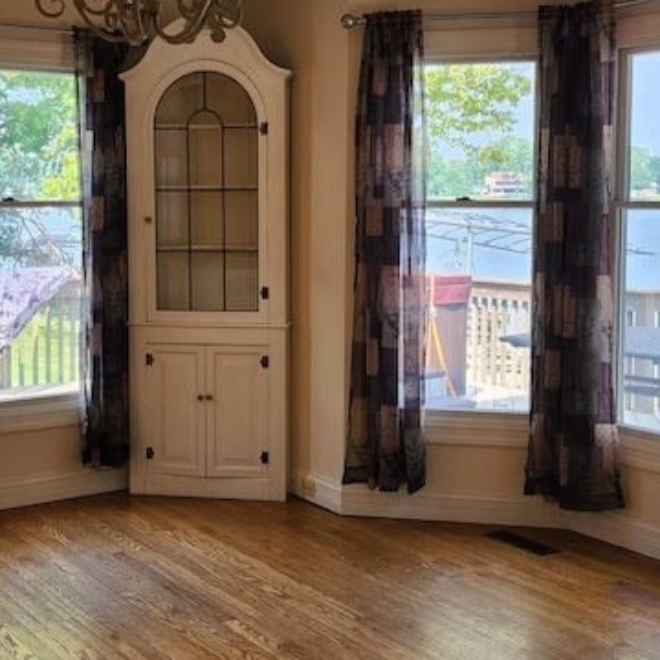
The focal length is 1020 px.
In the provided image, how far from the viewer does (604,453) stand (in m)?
4.40

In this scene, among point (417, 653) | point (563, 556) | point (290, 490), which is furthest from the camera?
point (290, 490)

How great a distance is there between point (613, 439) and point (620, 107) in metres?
1.38

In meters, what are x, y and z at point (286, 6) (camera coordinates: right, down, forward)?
(-0.21, -1.57, 4.87)

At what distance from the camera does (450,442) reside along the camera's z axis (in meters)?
4.76

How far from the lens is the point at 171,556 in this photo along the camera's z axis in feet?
13.8

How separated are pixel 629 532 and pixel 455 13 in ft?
7.65

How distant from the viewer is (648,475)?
4337 millimetres

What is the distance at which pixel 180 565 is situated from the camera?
4119mm

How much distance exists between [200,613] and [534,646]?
114 cm

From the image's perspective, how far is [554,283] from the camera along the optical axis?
4.39 meters

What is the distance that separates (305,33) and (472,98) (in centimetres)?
86

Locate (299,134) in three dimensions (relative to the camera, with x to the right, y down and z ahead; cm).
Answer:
(-15, -94, 489)

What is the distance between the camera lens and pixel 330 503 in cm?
488

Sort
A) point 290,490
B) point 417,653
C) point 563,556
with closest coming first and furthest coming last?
point 417,653
point 563,556
point 290,490

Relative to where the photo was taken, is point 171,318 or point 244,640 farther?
point 171,318

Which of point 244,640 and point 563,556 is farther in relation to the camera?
point 563,556

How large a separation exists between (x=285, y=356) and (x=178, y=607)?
5.15 feet

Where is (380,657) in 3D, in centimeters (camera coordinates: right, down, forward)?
(16, 104, 335)

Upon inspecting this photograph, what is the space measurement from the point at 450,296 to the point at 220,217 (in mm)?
1174

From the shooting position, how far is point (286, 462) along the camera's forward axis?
201 inches

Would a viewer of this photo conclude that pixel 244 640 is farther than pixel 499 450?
No

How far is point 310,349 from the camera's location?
4.97m
